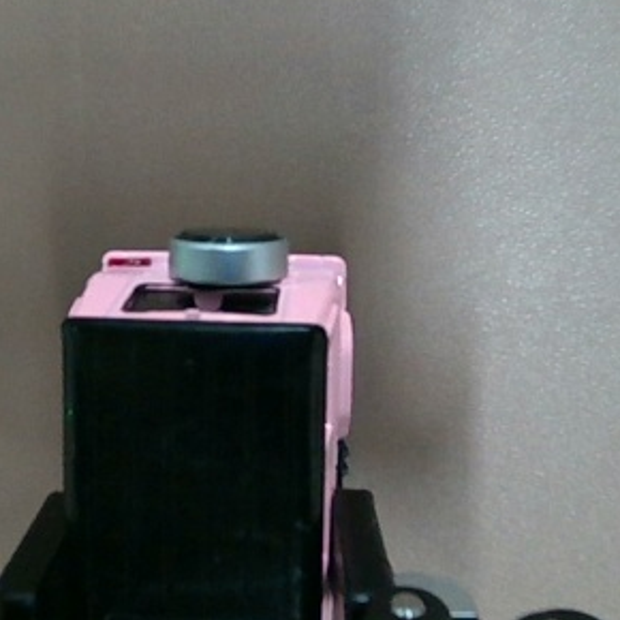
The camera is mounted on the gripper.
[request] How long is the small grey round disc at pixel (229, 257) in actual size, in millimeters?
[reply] 20 mm.
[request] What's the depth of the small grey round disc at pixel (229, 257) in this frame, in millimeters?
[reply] 141 mm.
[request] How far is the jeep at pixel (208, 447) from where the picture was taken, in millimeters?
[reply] 129 mm.
